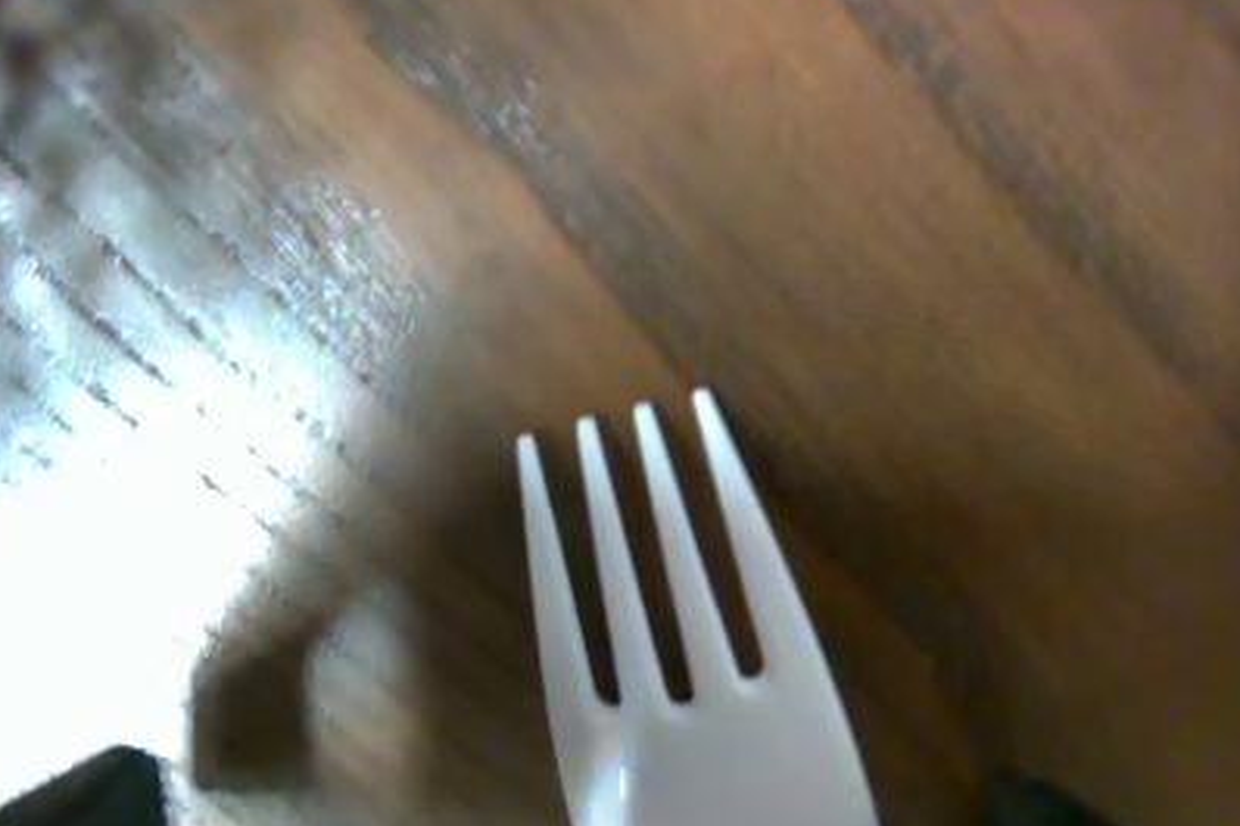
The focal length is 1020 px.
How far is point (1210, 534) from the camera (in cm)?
8.7
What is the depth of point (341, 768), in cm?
10.2
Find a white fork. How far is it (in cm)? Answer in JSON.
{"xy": [686, 737], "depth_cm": 9.4}
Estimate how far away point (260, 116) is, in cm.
8.4
